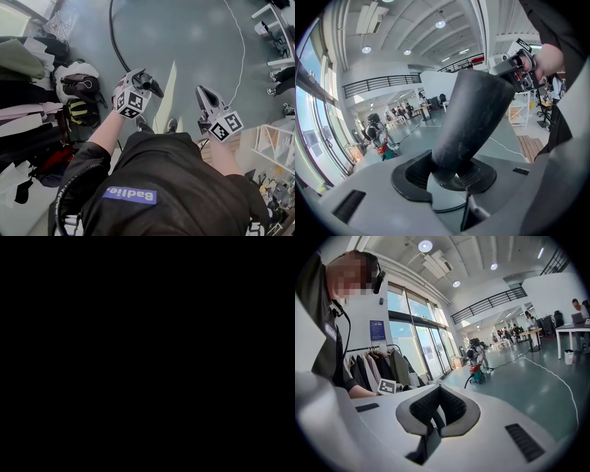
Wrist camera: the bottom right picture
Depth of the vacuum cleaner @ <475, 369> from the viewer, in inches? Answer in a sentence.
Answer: Seen from the camera, the vacuum cleaner @ <475, 369> lies at a depth of 68.7 inches.
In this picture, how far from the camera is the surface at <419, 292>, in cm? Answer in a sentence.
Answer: The camera sees the surface at <419, 292> at a depth of 308.2 centimeters.
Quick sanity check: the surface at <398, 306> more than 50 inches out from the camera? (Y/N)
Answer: Y
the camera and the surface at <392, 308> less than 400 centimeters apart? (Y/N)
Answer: Y
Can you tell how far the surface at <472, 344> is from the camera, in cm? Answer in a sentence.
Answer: The z-distance from the camera to the surface at <472, 344> is 205.2 centimeters.
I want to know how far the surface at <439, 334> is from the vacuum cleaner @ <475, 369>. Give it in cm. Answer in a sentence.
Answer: From the surface at <439, 334> to the vacuum cleaner @ <475, 369> it is 257.6 centimeters.
